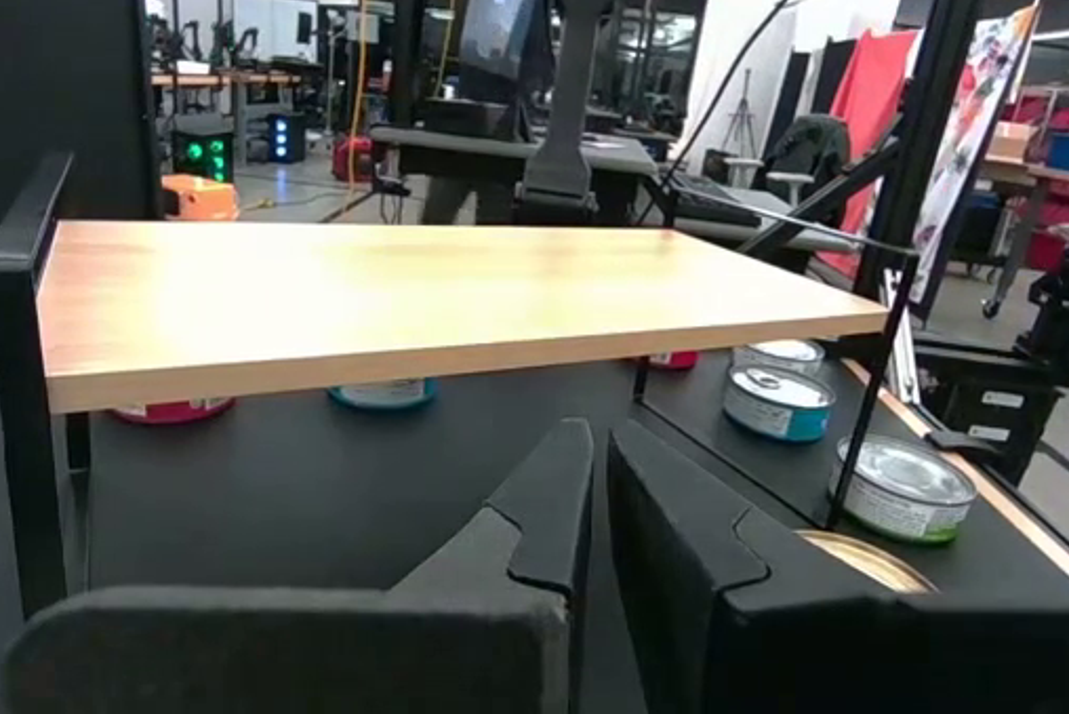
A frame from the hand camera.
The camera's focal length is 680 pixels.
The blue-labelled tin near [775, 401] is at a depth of 538 mm.
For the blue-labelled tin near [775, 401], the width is 82 mm.
